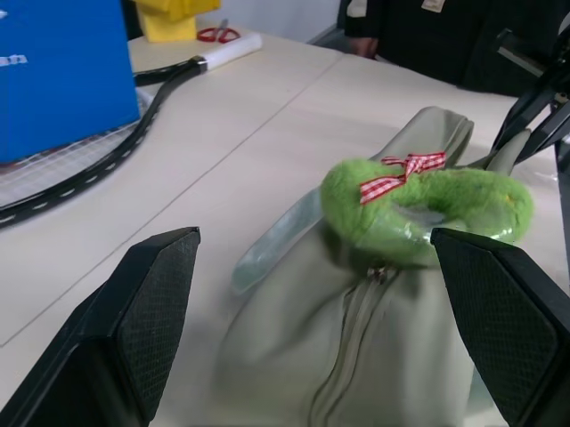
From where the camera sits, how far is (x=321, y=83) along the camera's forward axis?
1.992 feet

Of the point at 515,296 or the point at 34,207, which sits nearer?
the point at 515,296

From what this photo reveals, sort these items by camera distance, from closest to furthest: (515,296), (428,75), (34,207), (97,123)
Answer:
(515,296), (34,207), (97,123), (428,75)

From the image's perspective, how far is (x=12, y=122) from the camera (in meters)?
0.355

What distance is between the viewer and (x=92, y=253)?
1.004ft

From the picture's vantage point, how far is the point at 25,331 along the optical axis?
9.94 inches

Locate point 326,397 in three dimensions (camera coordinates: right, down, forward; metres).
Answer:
(0.016, 0.074, 0.142)

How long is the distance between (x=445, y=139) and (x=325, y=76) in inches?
17.26

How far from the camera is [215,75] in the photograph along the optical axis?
0.591 m

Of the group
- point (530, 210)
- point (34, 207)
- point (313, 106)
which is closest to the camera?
point (530, 210)

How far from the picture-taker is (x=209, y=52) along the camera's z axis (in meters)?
0.600

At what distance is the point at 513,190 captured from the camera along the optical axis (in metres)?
0.145

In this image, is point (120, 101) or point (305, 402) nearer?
point (305, 402)

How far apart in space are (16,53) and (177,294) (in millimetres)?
382

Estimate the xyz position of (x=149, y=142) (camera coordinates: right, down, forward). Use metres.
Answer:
(-0.170, -0.089, 0.436)

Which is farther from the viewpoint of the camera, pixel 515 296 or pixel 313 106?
pixel 313 106

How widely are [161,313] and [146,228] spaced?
0.282m

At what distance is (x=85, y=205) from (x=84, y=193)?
0.064 feet

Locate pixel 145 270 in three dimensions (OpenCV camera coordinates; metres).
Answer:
(-0.028, 0.011, 0.069)

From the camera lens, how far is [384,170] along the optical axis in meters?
0.166

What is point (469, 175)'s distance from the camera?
157mm

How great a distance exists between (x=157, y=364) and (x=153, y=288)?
15mm

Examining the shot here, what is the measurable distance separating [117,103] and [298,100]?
0.857ft
